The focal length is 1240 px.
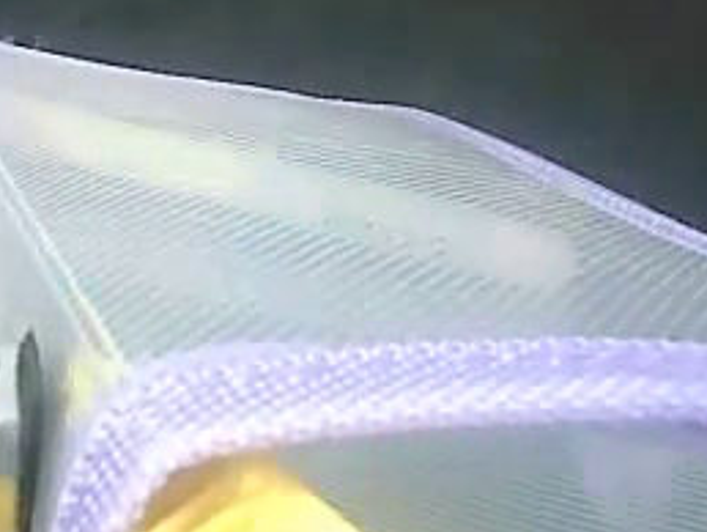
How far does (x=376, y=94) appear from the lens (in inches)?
13.35

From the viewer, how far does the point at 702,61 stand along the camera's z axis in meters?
0.363

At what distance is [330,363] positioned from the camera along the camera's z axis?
0.115 metres

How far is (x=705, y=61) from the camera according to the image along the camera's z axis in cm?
36.3

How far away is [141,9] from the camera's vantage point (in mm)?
330

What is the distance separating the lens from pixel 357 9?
0.344 meters

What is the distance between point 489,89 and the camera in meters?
0.347

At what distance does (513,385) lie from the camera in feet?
0.396
